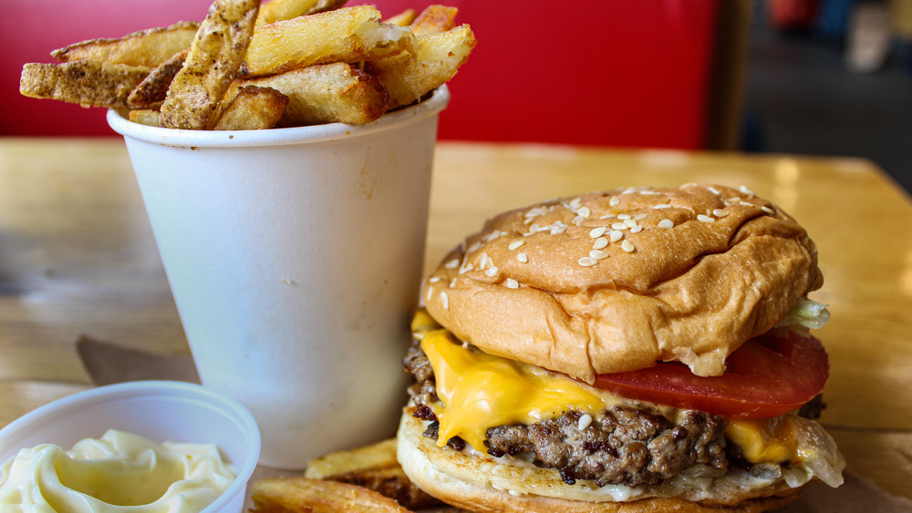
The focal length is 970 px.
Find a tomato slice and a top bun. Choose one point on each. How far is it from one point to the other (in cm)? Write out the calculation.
Tomato slice: pixel (742, 379), depth ≈ 26.4 cm
Top bun: pixel (627, 280), depth ≈ 25.9 cm
Difference across the image ≈ 4.2 cm
Depth difference = 26.4 - 25.9 = 0.5 cm
Straight-line distance = √(difference across the image² + depth difference²) = √(4.2² + 0.5²) = 4.2 cm
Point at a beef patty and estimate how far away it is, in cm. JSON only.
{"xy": [600, 439], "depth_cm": 26.1}
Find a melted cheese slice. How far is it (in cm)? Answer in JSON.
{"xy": [545, 397], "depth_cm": 27.0}
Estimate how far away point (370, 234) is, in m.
0.29
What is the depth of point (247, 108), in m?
0.25
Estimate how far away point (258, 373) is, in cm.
30.2
